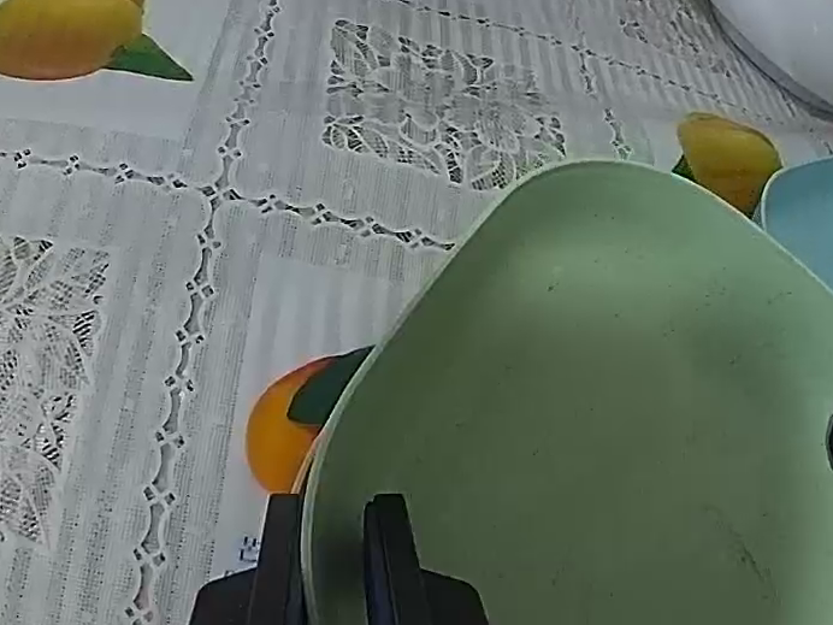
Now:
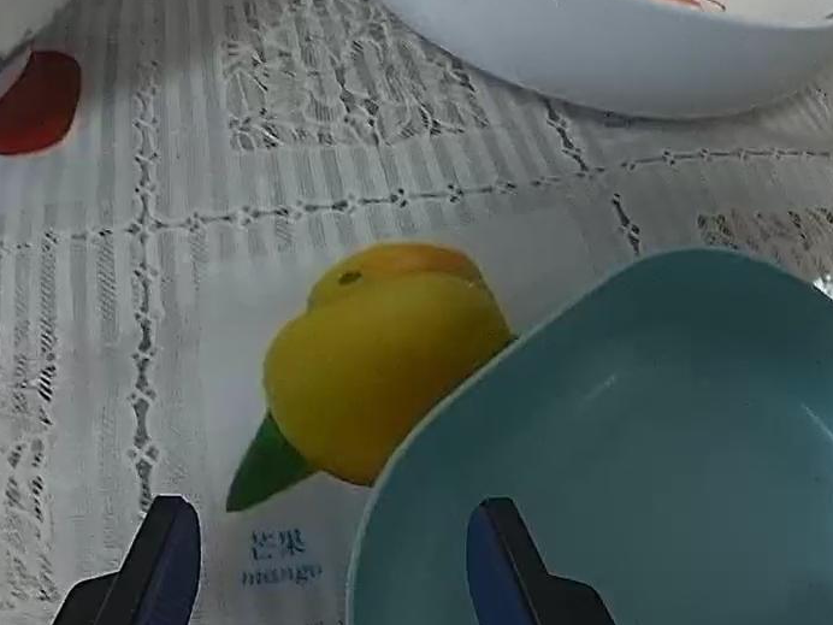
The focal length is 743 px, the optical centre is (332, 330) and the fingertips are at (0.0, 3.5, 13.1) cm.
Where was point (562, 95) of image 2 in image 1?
[804, 82]
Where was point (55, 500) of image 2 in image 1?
[572, 145]
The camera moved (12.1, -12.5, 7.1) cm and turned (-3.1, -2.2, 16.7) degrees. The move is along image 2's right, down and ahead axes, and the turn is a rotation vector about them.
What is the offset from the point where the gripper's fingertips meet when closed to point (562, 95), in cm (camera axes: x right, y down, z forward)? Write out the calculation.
Match in image 1: (804, 82)
Lens distortion: too large to triangulate
Depth by eye ≈ 19.1 cm
Right of the camera ≈ 6.4 cm
Down from the camera ≈ -6.5 cm
Offset = (right, down, depth) − fingertips = (6.4, -6.5, 19.1) − (0.0, 3.5, 13.1) = (6.4, -10.0, 6.0) cm
If I closed now, would that point be between the fingertips? no
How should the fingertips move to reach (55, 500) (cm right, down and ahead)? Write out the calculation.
Match in image 1: (572, 145)
Lens distortion: large, but it has little effect on this depth
Without the rotation = (572, 145) rotated by (3.1, 2.2, -16.7) degrees = (537, 32)
Shift in x = 537 − 55 = 482 px
Pixels from centre = 537 − 332 = 205 px
Depth = (focal length × move right − pixels from centre × move ahead) / shift = (743 × 12.1 − 205 × 7.1) / 482 = (8990.3 − 1455.5) / 482 = 7534.8 / 482 = 15.6 cm
Right of the camera ≈ -6.2 cm
Down from the camera ≈ 3.8 cm
Offset = (right, down, depth) − fingertips = (-6.2, 3.8, 15.6) − (0.0, 3.5, 13.1) = (-6.2, 0.3, 2.5) cm
If I closed now, would that point be between the fingertips? no
